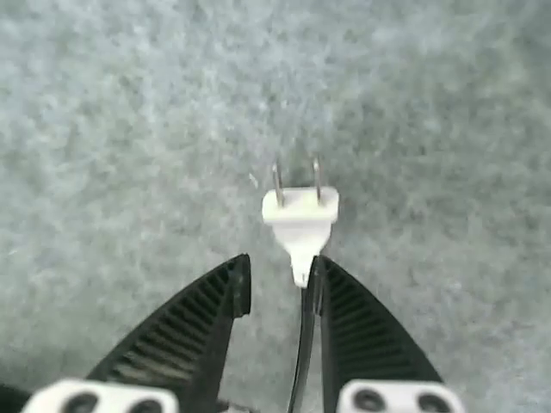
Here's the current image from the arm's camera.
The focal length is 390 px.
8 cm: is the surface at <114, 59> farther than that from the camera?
yes

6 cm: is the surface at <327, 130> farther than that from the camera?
yes

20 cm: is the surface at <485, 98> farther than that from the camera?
no

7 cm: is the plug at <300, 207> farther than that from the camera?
yes

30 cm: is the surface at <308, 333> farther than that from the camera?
no

